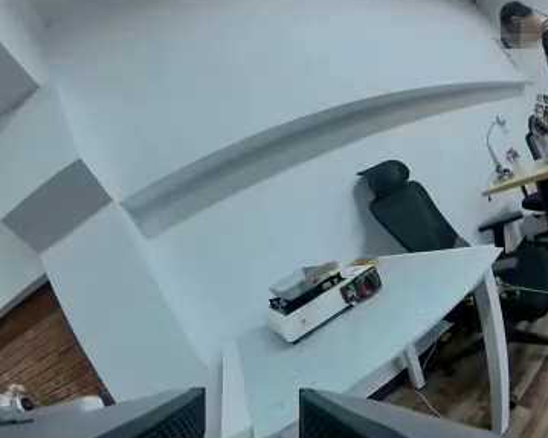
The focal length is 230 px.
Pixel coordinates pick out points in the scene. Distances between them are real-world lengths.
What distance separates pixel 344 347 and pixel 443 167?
1561mm

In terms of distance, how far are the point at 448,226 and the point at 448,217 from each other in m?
0.27

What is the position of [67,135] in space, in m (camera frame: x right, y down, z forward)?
(-0.716, -0.351, 0.659)

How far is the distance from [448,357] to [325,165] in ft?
4.13

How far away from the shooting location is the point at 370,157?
1295 mm

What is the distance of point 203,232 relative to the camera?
3.248 feet

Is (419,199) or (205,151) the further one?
(419,199)

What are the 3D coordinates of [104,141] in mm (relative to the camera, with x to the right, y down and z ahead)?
(-690, -366, 841)

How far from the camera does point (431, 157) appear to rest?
4.698 ft

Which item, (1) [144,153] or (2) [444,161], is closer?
(1) [144,153]

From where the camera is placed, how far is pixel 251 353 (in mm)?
624

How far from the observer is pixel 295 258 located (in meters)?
1.05

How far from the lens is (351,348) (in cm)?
40.8

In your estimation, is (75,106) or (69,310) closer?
(69,310)

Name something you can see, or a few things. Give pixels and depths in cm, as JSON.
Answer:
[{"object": "stove", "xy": [324, 301], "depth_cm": 58.4}]

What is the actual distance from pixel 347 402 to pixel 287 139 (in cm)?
121.8

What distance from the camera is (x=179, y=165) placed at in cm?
88.6

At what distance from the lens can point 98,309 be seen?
659 millimetres
